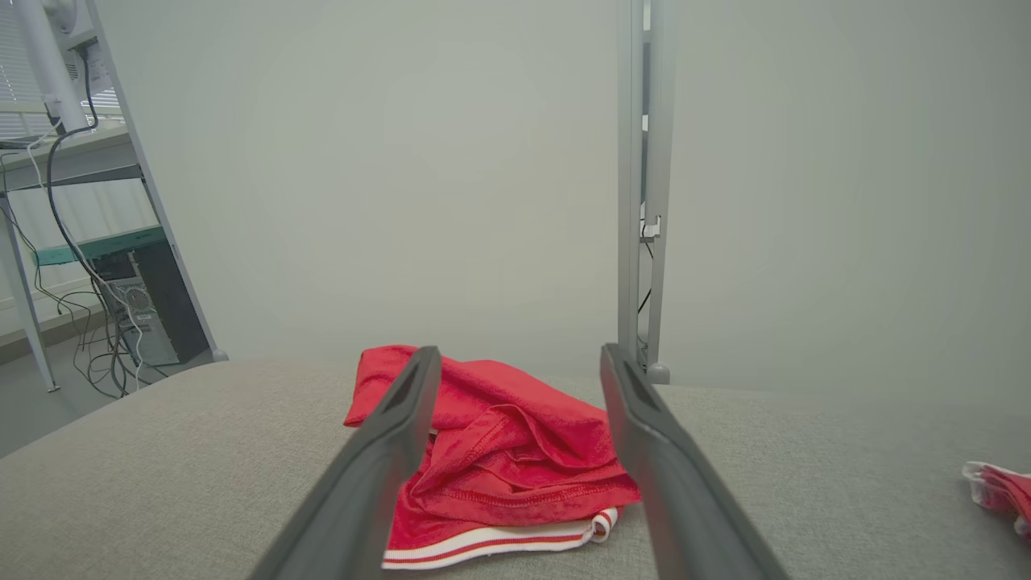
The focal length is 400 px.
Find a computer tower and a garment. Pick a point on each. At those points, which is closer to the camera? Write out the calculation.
Computer tower: pixel (138, 271), depth ≈ 111.1 cm
Garment: pixel (520, 484), depth ≈ 24.9 cm
Depths: 24.9 < 111.1
Closer to the camera: garment
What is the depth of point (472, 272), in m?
0.724
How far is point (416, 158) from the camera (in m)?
0.682
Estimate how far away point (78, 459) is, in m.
0.362
